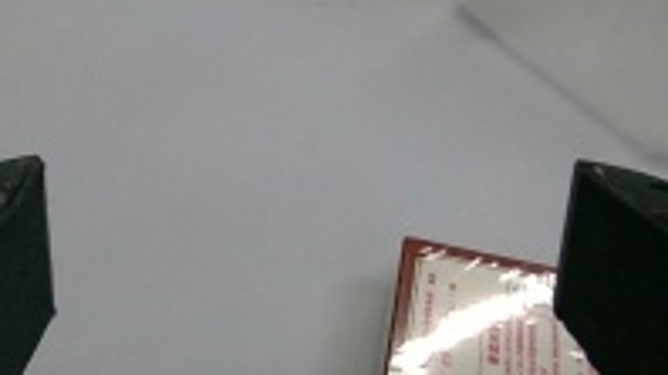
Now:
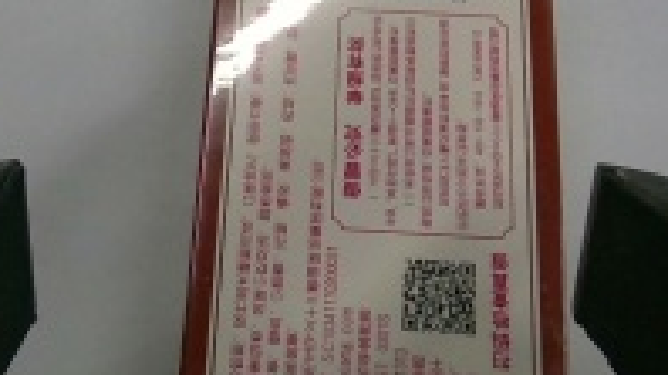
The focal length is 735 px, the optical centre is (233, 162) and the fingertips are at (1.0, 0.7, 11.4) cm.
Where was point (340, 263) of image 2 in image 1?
out of view
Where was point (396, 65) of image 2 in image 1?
[522, 345]
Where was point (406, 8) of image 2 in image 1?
[528, 310]
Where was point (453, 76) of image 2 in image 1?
[562, 358]
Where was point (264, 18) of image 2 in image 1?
[431, 300]
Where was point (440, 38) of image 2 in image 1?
[552, 334]
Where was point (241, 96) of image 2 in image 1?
[413, 345]
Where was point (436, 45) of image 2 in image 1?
[550, 337]
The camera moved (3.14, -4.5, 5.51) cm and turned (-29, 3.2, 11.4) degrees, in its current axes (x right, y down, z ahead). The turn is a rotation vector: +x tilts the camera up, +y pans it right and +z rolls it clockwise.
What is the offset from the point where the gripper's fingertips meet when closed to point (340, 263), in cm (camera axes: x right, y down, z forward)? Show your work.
Same point in image 1: out of view, so can't triangulate
Depth ≈ 11.4 cm
Right of the camera = (x - centre x) · depth / focal length = (340 - 233) · 11.4 / 735 = 1.7 cm
Down from the camera = (y - centre y) · depth / focal length = (263 - 162) · 11.4 / 735 = 1.6 cm
Offset = (right, down, depth) - fingertips = (1.7, 1.6, 11.4) - (1.0, 0.7, 11.4) = (0.7, 0.9, 0.0) cm
Between the fingers? yes
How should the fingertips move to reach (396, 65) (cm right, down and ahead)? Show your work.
Same point in image 1: (522, 345)
Lens distortion: small
Corrected for the turn = (522, 345) rotated by (29, -3.2, -11.4) degrees = (474, -91)
Disparity in y = -91 - 65 = -156 px
Pixels from centre = -91 - 162 = -253 px
Depth = (focal length · move down - pixels from centre · move ahead) / disparity = (735 · (-4.5) - (-253) · 5.51) / (-156) = (-3307.5 - (-1394.03)) / (-156) = -1913.47 / (-156) = 12.3 cm
Right of the camera = (x - centre x) · depth / focal length = (396 - 233) · 12.3 / 735 = 2.7 cm
Down from the camera = (y - centre y) · depth / focal length = (65 - 162) · 12.3 / 735 = -1.6 cm
Offset = (right, down, depth) - fingertips = (2.7, -1.6, 12.3) - (1.0, 0.7, 11.4) = (1.7, -2.3, 0.9) cm
Between the fingers? no
